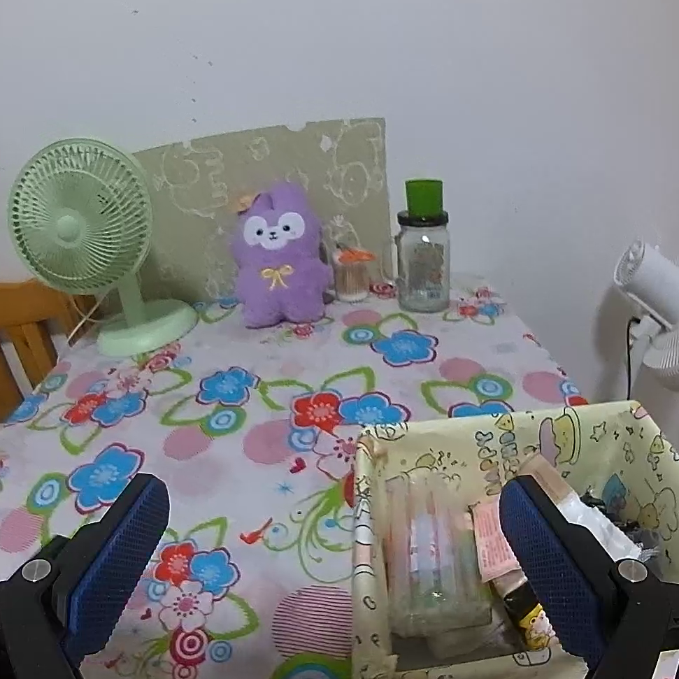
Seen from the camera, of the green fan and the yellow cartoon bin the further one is the green fan.
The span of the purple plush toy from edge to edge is 125 millimeters.
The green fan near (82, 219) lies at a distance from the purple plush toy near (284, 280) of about 290 millimeters.
